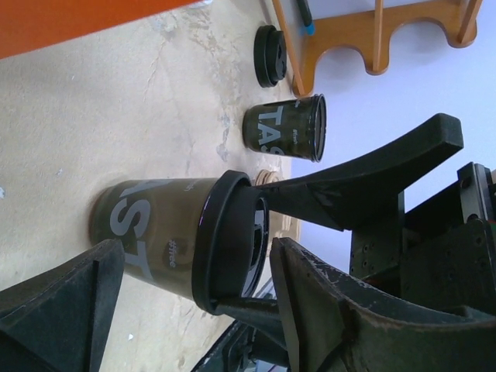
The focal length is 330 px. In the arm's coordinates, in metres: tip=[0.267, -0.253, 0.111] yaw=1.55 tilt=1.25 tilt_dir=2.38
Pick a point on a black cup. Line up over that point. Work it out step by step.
Black cup: pixel (284, 124)
Where the gripper would land: (42, 226)
Error right in the picture ≈ 0.289 m
Error up in the picture ≈ 0.093 m
Picture right, in the arm's axes = (cos(yaw), sin(yaw)) = (cos(1.55), sin(1.55)) = (0.021, 1.000)
Picture up, in the arm's axes = (-sin(yaw), cos(yaw)) = (-1.000, 0.021)
Move = error right * picture right + error up * picture up = 0.289 * (0.021, 1.000) + 0.093 * (-1.000, 0.021) = (-0.087, 0.291) m
Target = tip + move = (0.267, -0.253) + (-0.087, 0.291) = (0.180, 0.038) m
Length of the move = sqrt((-0.087)^2 + 0.291^2) = 0.304 m
Lined up before moving (within 0.02 m)? 0.304 >= 0.02, so no
